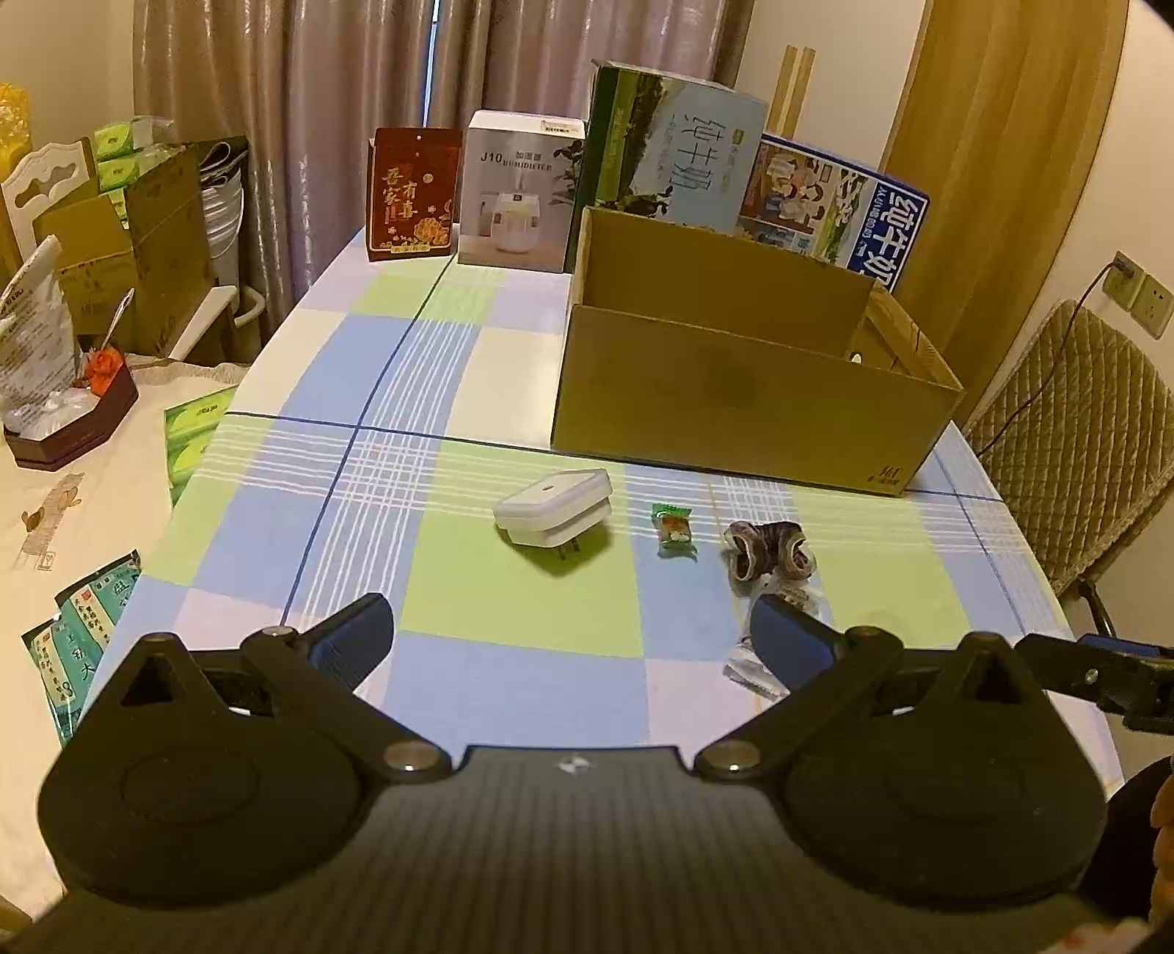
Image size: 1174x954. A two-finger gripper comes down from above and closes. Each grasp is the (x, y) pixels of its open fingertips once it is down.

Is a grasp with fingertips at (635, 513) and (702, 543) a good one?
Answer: Yes

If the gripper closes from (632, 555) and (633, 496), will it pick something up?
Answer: No

